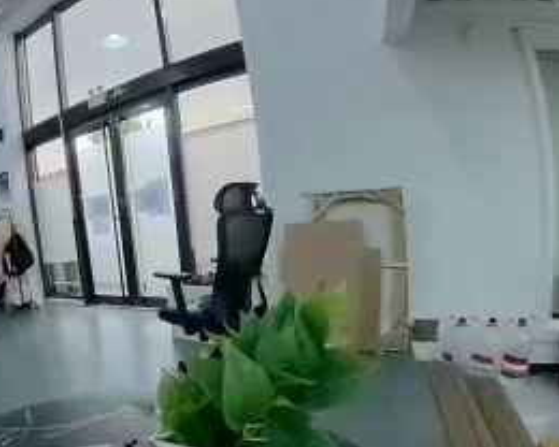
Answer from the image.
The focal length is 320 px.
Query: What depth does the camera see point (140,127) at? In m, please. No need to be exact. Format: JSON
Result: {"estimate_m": 3.57}
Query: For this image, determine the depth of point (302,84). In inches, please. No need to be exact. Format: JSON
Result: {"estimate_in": 115}
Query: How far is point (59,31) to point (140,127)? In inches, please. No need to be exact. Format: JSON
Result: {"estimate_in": 85}
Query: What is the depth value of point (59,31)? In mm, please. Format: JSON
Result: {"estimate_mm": 3685}
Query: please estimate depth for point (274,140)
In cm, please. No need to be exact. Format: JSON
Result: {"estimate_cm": 298}
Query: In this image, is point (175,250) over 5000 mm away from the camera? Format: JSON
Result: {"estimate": false}
